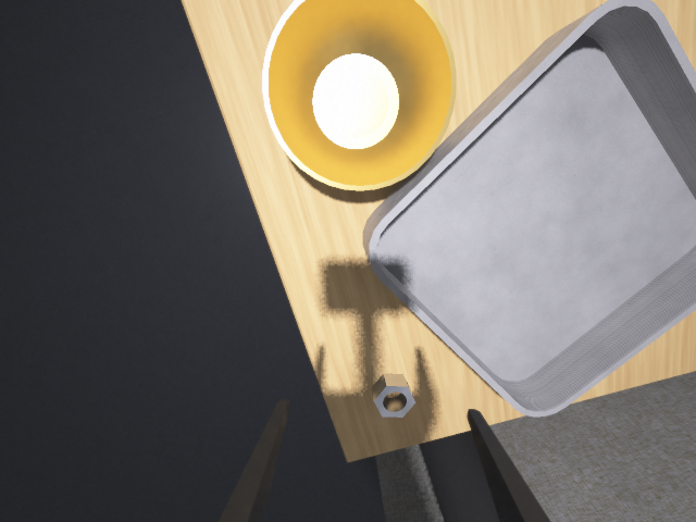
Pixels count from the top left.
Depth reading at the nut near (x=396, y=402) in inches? 11.1 inches
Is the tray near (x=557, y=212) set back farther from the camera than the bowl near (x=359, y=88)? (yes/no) yes
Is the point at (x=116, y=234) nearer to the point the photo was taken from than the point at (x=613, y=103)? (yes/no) no
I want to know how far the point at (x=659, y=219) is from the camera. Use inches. 9.9 inches
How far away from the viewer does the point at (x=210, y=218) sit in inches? 42.8 inches
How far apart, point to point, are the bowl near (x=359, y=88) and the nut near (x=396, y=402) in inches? 10.1 inches
